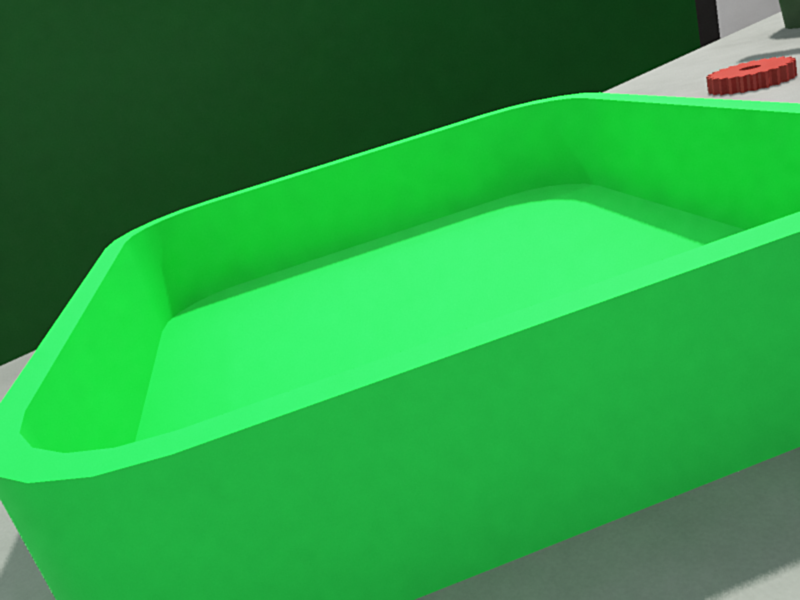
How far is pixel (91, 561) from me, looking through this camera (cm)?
11.7 cm
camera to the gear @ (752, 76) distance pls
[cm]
42.3 cm
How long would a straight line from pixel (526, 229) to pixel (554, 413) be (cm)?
17.7 cm
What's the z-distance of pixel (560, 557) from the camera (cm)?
12.6 cm
